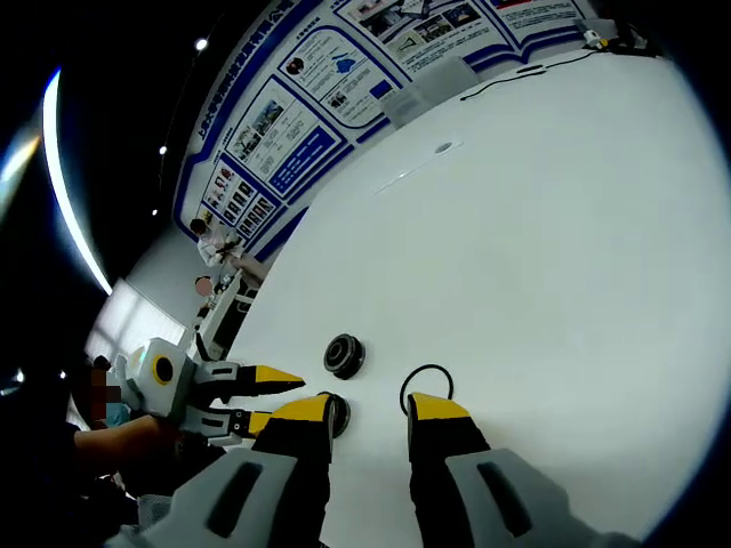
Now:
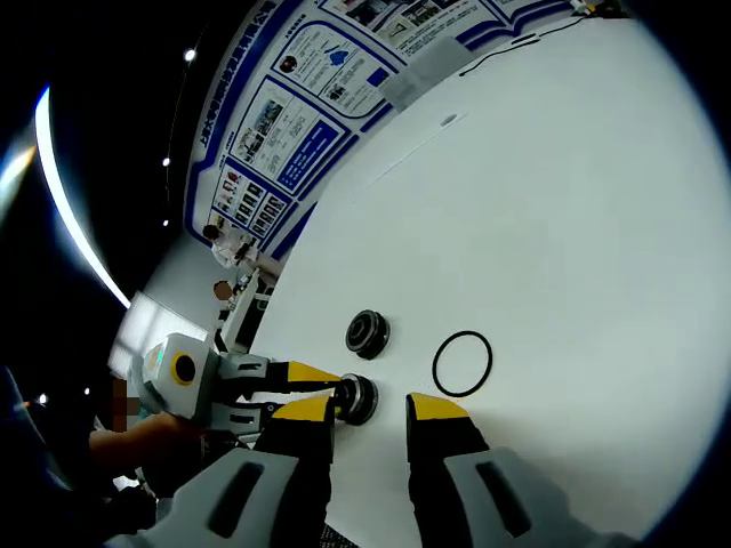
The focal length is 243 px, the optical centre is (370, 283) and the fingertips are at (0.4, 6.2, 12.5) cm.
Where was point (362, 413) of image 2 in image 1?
[335, 428]
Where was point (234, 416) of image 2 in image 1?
[206, 419]
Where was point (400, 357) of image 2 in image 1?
[373, 379]
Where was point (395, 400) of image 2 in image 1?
[367, 417]
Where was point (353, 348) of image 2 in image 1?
[330, 369]
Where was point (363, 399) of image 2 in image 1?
[337, 415]
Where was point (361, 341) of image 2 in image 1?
[338, 363]
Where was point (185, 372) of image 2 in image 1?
[164, 373]
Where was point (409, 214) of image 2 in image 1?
[394, 242]
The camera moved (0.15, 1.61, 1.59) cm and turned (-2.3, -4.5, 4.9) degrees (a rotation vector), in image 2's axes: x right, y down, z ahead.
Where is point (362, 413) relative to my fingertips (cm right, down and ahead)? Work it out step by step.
In image 1: (335, 428)
Lens distortion: too large to triangulate
Estimated depth ~ 16.8 cm
Right of the camera ~ -0.6 cm
Down from the camera ~ 10.0 cm
From the fingertips = (right, down, depth) - fingertips = (-0.6, 10.0, 16.8) - (0.4, 6.2, 12.5) = (-1.0, 3.8, 4.3) cm
If I closed now, would that point be between the fingertips? no
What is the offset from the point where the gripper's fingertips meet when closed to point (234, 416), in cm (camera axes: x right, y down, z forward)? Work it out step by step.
In image 1: (206, 419)
Lens distortion: too large to triangulate
Estimated depth ~ 16.2 cm
Right of the camera ~ -11.7 cm
Down from the camera ~ 11.4 cm
From the fingertips = (right, down, depth) - fingertips = (-11.7, 11.4, 16.2) - (0.4, 6.2, 12.5) = (-12.1, 5.2, 3.7) cm
If I closed now, would that point be between the fingertips? no
